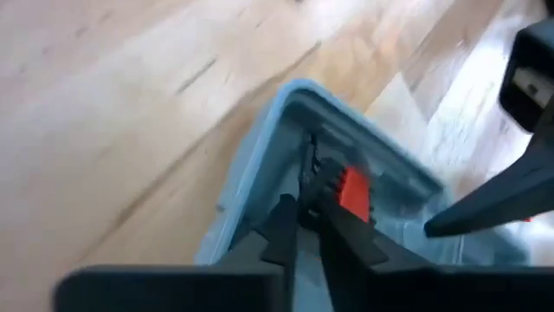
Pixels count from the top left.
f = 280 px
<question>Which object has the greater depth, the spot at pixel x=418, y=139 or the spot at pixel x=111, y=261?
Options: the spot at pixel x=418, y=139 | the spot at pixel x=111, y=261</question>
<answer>the spot at pixel x=418, y=139</answer>
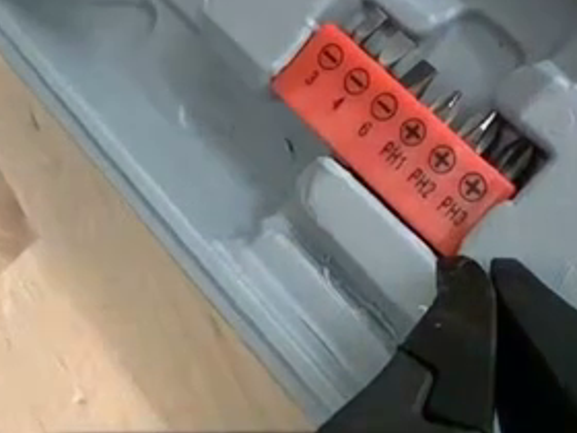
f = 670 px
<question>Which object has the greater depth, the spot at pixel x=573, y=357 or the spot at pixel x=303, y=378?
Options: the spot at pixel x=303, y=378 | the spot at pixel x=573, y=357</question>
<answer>the spot at pixel x=303, y=378</answer>
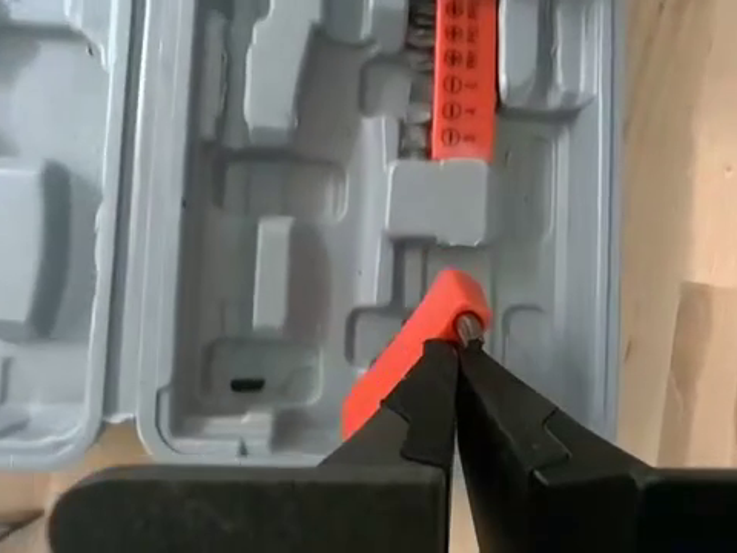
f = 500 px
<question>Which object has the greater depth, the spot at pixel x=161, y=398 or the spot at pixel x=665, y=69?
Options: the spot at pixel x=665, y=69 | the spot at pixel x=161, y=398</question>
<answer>the spot at pixel x=665, y=69</answer>
